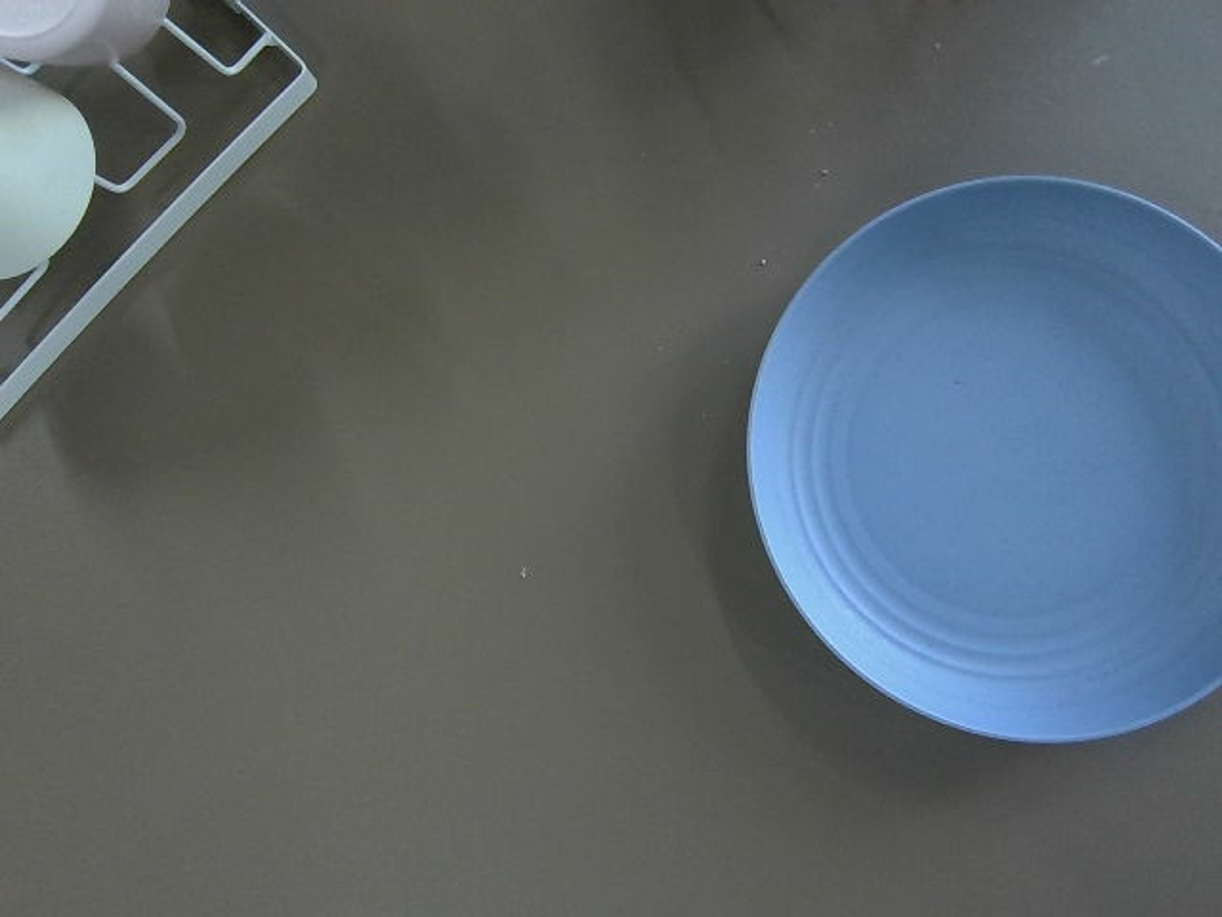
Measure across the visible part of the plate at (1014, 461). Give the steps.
True size ≈ 22.3 cm
Opposite edges: (984, 180), (984, 734)
Size in the image = 734 - 180 = 554 px
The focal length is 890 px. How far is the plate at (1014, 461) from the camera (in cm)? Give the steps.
Depth = focal length × true size / size in the image = 890 × 22.3 / 554 = 35.8 cm
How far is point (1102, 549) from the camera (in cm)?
37.1
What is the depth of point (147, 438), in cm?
40.1
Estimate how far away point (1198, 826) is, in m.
0.361
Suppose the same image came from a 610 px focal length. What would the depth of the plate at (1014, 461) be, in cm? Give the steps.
Depth = focal length × true size / size in the image = 610 × 22.3 / 554 = 24.6 cm
